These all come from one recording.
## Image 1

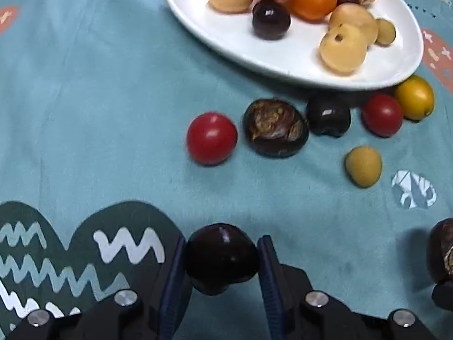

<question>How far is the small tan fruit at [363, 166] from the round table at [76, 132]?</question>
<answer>The 3D distance between the small tan fruit at [363, 166] and the round table at [76, 132] comes to 19.2 centimetres.</answer>
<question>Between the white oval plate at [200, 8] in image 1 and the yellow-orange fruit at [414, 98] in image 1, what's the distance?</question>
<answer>From the white oval plate at [200, 8] in image 1 to the yellow-orange fruit at [414, 98] in image 1 it is 19.6 centimetres.</answer>
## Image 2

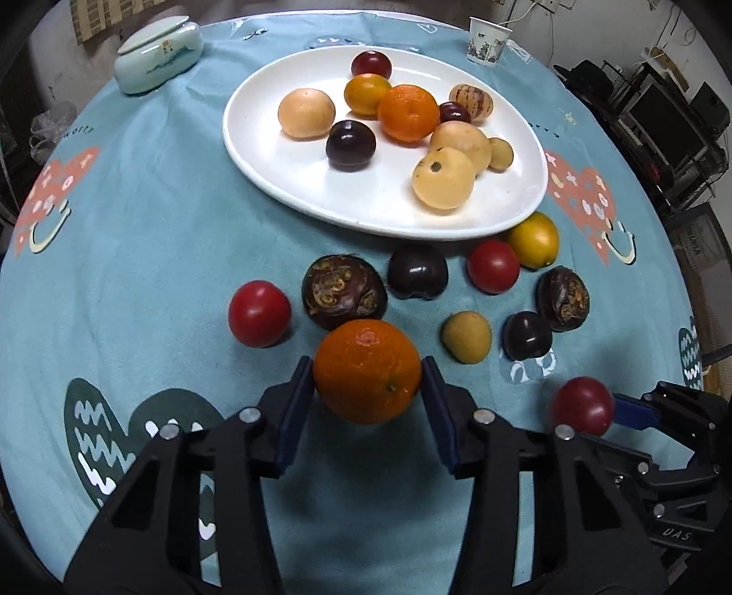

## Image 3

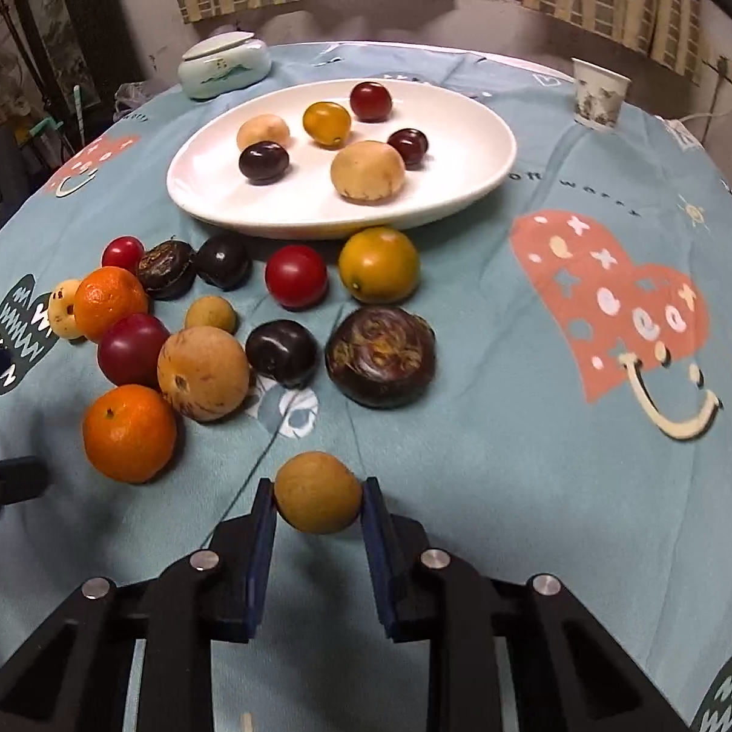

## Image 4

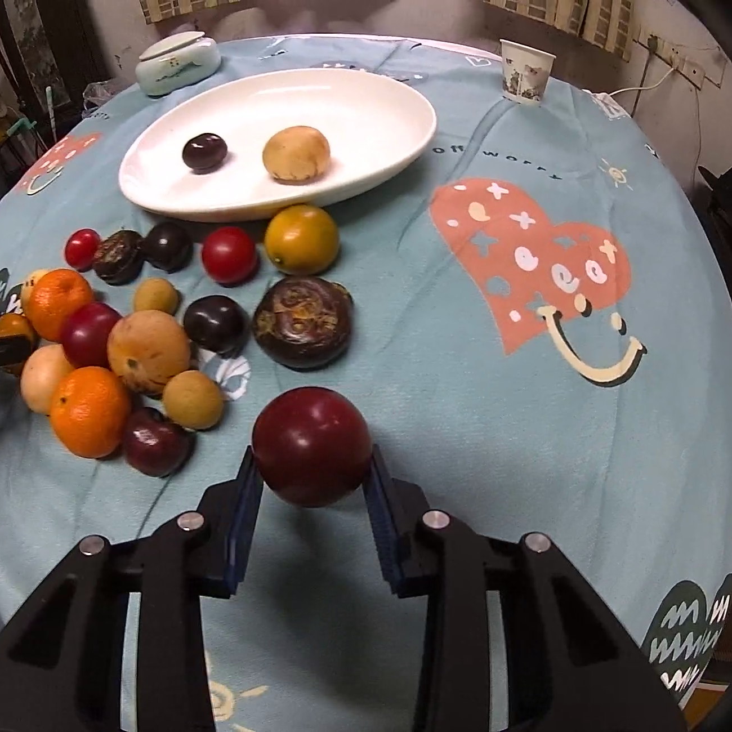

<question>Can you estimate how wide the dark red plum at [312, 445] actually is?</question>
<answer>The width of the dark red plum at [312, 445] is 3.6 centimetres.</answer>
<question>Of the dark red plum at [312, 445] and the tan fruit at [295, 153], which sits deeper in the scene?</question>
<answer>Comparing the dark red plum at [312, 445] with the tan fruit at [295, 153], the object at greater depth is the tan fruit.</answer>
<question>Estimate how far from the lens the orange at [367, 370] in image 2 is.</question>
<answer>The orange at [367, 370] in image 2 sits 10.1 centimetres from the camera.</answer>
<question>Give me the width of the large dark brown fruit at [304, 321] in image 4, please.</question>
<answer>The large dark brown fruit at [304, 321] in image 4 is approximately 4.5 centimetres in width.</answer>
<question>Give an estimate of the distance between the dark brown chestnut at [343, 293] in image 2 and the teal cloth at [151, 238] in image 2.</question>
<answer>The distance from the dark brown chestnut at [343, 293] in image 2 to the teal cloth at [151, 238] in image 2 is 13.4 centimetres.</answer>
